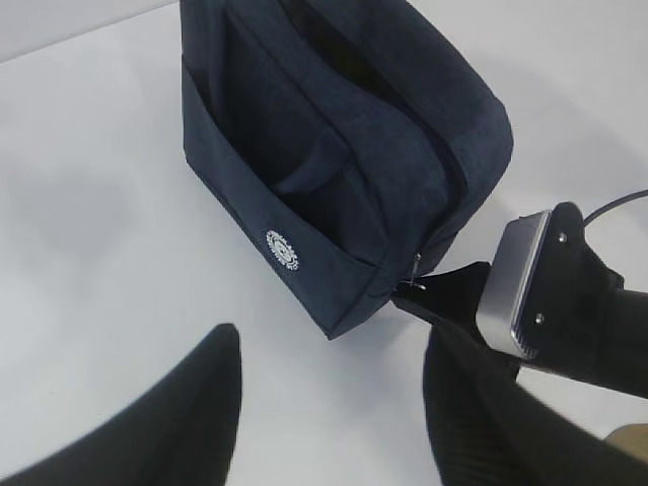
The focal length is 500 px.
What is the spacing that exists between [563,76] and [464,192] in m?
0.374

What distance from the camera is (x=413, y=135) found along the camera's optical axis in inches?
9.99

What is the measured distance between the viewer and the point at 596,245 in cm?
46.8

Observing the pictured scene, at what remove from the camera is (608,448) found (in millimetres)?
71

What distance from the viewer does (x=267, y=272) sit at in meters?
0.427

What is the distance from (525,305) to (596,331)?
0.038 meters

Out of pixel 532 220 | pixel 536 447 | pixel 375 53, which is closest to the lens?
pixel 536 447

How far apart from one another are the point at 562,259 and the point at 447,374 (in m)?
0.152

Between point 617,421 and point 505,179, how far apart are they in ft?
0.747

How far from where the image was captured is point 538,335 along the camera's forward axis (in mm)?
218

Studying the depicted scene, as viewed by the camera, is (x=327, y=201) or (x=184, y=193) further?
(x=184, y=193)

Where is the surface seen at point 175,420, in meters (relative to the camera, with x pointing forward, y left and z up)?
(0.078, 0.023, -0.027)

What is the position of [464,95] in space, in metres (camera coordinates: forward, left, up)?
(0.277, -0.079, 0.082)

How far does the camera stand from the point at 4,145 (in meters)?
0.449

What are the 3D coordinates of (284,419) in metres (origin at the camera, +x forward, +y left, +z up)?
(0.383, 0.030, -0.133)

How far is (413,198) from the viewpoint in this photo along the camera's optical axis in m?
0.252

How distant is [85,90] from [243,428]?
1.136 ft

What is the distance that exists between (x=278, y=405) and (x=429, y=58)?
269 millimetres

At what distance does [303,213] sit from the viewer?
0.301m

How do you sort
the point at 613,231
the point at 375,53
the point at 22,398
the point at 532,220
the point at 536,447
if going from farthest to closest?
1. the point at 613,231
2. the point at 22,398
3. the point at 375,53
4. the point at 532,220
5. the point at 536,447

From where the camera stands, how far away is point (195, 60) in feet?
1.038

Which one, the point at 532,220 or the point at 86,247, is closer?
the point at 532,220

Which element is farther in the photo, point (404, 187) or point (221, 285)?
point (221, 285)
